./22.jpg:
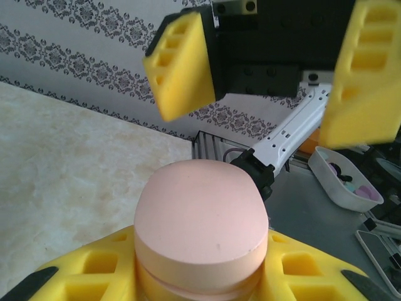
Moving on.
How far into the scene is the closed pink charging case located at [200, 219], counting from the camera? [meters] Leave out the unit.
0.068

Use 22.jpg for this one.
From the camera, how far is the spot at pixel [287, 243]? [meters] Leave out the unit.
0.075

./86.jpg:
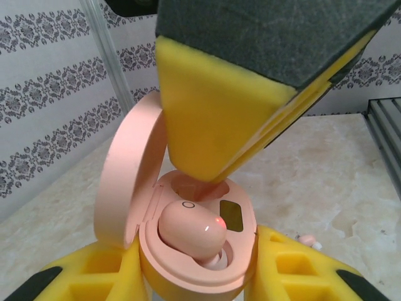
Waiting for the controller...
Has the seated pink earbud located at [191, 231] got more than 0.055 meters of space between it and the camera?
Yep.

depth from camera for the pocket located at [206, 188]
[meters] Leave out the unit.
0.107

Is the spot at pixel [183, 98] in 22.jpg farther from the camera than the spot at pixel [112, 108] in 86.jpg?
Nope.

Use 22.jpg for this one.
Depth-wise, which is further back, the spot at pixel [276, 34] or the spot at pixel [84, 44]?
spot at pixel [84, 44]

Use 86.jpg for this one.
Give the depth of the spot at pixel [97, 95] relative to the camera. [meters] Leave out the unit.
0.774

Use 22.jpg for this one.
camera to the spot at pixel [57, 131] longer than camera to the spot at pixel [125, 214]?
Yep.

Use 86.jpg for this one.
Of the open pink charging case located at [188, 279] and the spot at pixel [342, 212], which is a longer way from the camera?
spot at pixel [342, 212]

